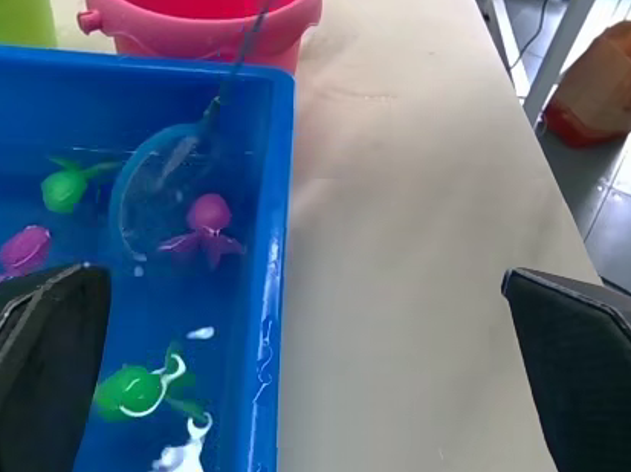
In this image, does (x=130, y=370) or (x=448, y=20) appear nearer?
(x=130, y=370)

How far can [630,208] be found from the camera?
136.7 centimetres

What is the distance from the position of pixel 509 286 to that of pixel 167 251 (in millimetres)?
166

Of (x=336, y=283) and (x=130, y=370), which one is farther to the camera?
(x=336, y=283)

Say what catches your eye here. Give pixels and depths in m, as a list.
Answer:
- pink fish (205, 226): 0.239 m

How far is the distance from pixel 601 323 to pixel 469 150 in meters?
0.290

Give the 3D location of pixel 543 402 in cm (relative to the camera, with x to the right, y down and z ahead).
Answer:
(3.3, 2.4, 8.6)

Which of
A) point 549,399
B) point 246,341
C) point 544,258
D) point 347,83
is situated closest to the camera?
point 549,399

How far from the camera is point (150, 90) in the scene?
244mm

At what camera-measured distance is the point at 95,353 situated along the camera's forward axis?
0.087 metres

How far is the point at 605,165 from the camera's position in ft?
4.827

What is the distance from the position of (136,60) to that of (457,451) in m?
0.194

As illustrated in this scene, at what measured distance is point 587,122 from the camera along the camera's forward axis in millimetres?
1447

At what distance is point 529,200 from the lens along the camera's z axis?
323 mm

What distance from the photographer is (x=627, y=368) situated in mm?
67

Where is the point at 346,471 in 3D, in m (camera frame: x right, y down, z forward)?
(0.010, 0.079, 0.198)

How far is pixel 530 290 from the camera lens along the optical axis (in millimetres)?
90

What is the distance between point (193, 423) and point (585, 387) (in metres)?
0.143
